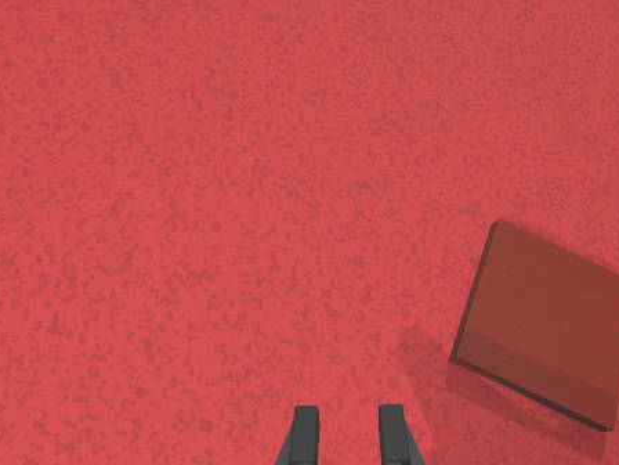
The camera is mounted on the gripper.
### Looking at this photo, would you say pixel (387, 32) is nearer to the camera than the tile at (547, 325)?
no

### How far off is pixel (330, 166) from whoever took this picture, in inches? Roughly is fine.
About 8 in from the camera.

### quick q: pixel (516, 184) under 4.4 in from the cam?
no

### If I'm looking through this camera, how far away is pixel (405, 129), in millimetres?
The depth is 209 mm.

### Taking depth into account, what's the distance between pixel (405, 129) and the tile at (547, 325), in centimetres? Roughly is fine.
9 cm or so.

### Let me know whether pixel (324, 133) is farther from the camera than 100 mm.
yes

